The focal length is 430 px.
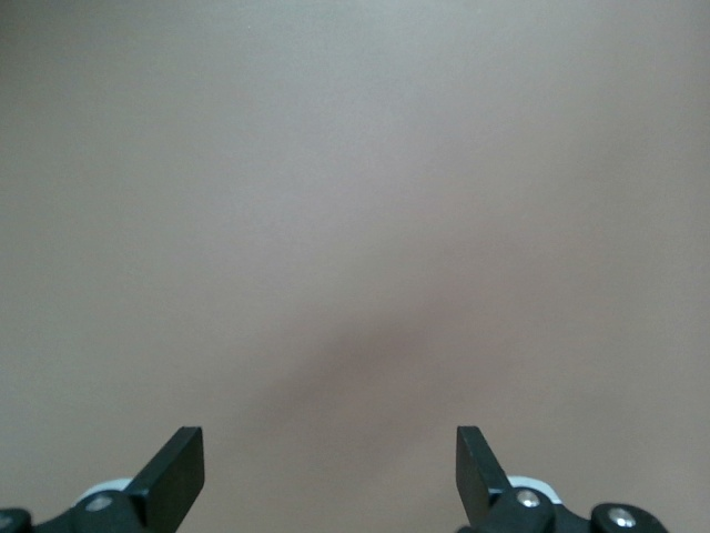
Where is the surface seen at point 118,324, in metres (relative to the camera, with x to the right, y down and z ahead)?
(-0.222, 0.049, 0.394)

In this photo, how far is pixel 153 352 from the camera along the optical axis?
399 mm

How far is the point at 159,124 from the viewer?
37.5 centimetres

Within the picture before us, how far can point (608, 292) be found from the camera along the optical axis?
0.42 meters

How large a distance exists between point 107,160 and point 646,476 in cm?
59.7

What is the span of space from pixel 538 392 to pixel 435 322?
0.12 metres

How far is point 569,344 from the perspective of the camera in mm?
421

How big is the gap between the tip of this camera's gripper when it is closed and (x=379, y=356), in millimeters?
256

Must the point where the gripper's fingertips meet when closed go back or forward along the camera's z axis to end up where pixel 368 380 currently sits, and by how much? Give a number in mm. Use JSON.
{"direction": "forward", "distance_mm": 253}

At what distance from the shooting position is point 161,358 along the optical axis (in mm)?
401

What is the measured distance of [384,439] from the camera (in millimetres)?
421

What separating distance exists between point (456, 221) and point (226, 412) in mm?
285

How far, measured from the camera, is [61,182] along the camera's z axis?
375 mm

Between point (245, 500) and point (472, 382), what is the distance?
0.25 meters

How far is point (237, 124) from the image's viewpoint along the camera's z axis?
37.8cm

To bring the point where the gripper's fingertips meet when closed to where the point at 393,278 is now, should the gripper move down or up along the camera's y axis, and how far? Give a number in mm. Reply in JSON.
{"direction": "up", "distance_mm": 56}

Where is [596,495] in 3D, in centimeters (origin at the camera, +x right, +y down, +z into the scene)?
(23.9, 22.6, 42.8)

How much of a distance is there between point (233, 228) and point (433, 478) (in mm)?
309

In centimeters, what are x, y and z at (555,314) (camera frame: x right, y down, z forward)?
(19.4, 4.3, 42.2)

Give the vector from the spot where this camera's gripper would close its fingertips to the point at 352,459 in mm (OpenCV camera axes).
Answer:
(4, 122, 255)

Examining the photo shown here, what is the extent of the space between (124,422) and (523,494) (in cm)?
40.1

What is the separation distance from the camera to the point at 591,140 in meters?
0.40
